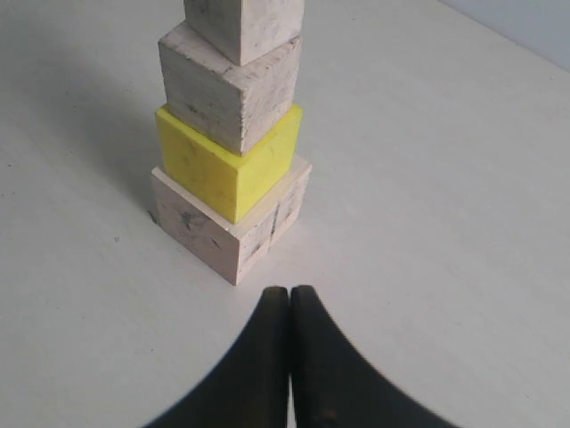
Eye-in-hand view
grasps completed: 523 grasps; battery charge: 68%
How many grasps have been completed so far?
So far, 523 grasps have been completed.
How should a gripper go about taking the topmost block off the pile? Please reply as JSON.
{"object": "topmost block", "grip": "gently on two opposite sides", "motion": "lift slowly straight up", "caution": "avoid nudging the blocks underneath"}
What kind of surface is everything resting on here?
Everything rests on a plain, flat, light grey surface.
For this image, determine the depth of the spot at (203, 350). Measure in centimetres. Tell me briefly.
The camera is separated from the spot at (203, 350) by 30.9cm.
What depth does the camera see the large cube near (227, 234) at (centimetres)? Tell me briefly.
The large cube near (227, 234) has a depth from the camera of 27.9cm.
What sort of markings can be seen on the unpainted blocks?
Dark grey smudges and streaks
